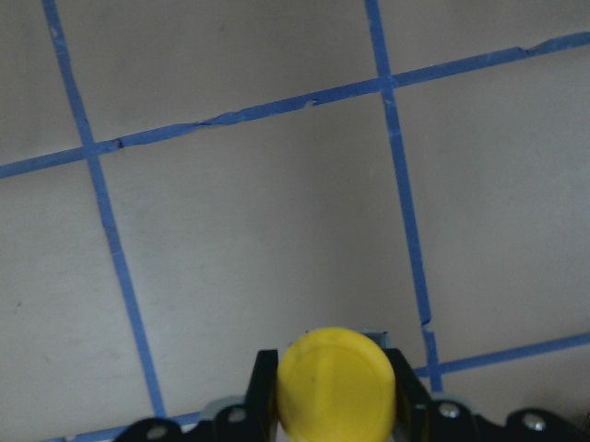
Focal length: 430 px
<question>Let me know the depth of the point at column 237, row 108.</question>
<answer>The camera is 0.334 meters from the point at column 237, row 108.</answer>
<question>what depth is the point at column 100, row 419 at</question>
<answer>That's 0.376 meters.</answer>
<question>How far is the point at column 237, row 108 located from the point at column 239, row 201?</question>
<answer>Close to 0.073 meters.</answer>
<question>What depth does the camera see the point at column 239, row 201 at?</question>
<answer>0.345 meters, roughly.</answer>
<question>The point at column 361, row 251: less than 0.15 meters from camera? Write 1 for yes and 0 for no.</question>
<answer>0</answer>
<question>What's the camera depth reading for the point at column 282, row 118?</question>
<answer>Roughly 0.335 meters from the viewpoint.</answer>
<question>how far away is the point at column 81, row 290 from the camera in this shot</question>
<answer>I'd say 0.358 meters.</answer>
